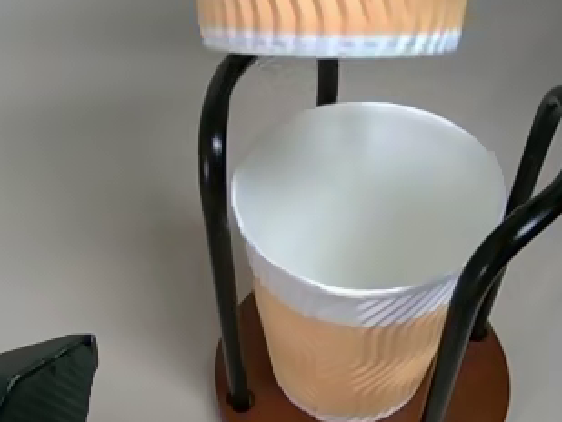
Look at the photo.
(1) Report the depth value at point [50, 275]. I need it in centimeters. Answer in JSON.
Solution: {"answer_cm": 29.2}
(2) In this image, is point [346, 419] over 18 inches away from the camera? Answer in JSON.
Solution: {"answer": false}
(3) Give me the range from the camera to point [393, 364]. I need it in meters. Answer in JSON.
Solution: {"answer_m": 0.207}
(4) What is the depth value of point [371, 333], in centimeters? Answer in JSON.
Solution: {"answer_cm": 19.1}
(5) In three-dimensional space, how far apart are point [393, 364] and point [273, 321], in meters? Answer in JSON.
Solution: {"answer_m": 0.037}
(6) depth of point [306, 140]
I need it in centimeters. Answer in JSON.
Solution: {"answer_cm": 20.6}
